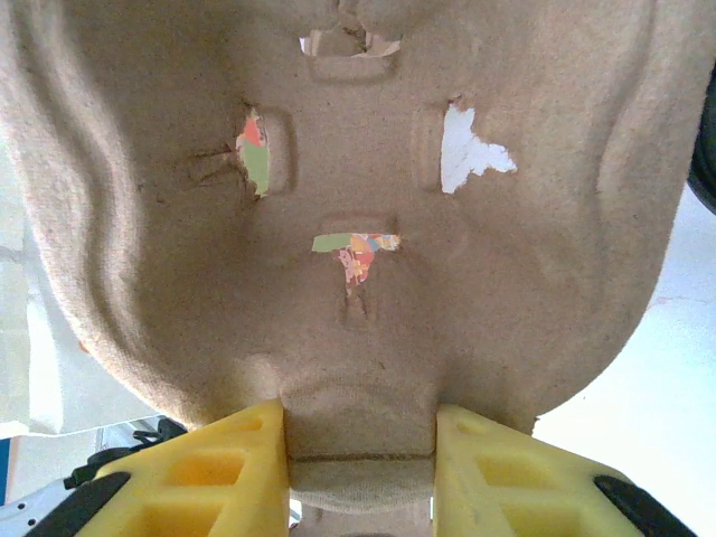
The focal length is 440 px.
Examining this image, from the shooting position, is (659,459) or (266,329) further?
(659,459)

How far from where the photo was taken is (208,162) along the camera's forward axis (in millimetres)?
90

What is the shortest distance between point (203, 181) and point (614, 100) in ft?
0.24

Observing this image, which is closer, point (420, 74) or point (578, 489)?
point (578, 489)

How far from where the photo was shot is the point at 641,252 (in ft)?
0.24

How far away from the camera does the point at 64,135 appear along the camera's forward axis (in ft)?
0.22

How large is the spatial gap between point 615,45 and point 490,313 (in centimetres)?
5.1

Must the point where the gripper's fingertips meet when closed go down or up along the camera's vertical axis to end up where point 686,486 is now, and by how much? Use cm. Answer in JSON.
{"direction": "down", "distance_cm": 8.9}

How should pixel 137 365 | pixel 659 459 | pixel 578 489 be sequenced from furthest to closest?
pixel 659 459 > pixel 137 365 > pixel 578 489

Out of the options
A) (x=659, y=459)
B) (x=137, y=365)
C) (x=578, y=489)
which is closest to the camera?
(x=578, y=489)

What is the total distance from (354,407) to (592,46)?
7.3 cm

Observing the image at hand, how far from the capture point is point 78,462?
739 millimetres

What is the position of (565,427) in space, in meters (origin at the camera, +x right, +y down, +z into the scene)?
(0.138, 0.105, 0.286)

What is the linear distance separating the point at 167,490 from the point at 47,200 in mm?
48

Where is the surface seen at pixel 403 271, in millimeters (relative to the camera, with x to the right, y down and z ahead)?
(11, 1, 104)

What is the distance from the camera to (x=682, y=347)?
0.814 feet

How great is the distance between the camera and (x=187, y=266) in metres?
0.09

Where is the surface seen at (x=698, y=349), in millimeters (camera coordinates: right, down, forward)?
(192, 45, 244)

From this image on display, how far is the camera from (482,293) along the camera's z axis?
94 mm

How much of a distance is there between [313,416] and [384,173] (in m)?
0.06

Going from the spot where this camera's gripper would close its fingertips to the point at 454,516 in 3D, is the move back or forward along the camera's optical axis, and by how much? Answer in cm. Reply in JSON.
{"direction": "back", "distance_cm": 2.9}

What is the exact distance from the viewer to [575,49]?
0.07 metres

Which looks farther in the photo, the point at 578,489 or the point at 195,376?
the point at 195,376

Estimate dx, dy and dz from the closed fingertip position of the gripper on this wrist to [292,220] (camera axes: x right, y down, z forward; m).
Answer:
(-0.017, -0.045, 0.015)

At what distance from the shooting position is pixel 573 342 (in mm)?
80

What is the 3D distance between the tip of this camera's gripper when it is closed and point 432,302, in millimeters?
31

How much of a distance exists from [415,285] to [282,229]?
36 mm
